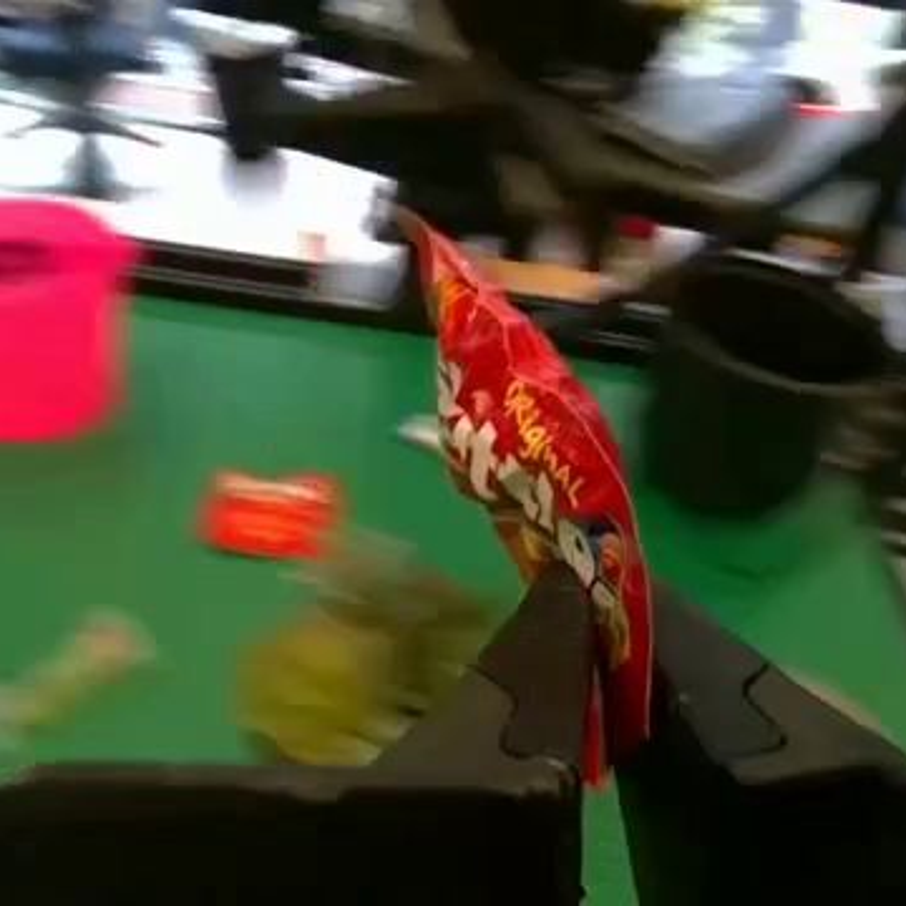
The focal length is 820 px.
Placing a thin print of this photo face up on a lightbox and looking down, which side would the black bucket near [761, 325] appear on: right or left? Answer: right
Does a rightward nudge carry the black bucket near [761, 325] away from the centre or toward the centre of the image? Answer: away from the centre
